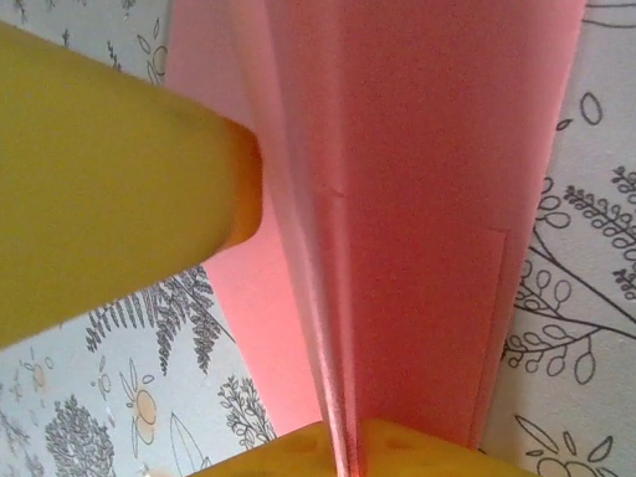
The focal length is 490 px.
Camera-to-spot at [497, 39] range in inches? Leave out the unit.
2.8
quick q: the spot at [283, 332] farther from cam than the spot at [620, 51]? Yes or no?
Yes.
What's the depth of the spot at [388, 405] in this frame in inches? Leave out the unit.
3.5
